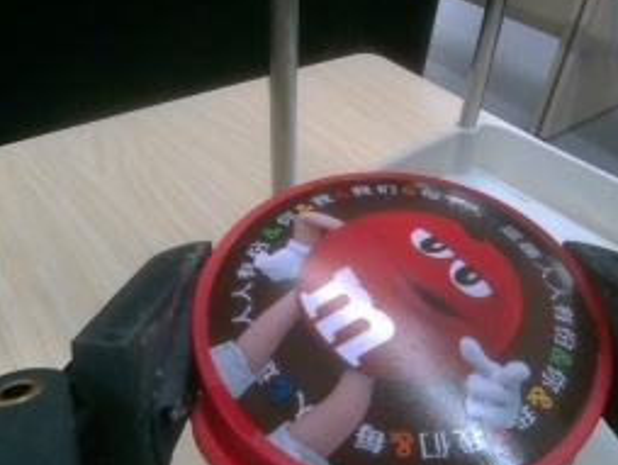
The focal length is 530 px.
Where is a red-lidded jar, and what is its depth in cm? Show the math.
Position in the image: (405, 342)
Edge pixels: (195, 350), (609, 350)
Apparent size = 609 - 195 = 414 px
Actual size ~ 6.3 cm
Depth = focal length * actual size / apparent size = 530 * 6.3 / 414 = 8.1 cm
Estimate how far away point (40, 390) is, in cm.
6.2
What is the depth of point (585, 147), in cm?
187.0
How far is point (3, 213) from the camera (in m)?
0.379
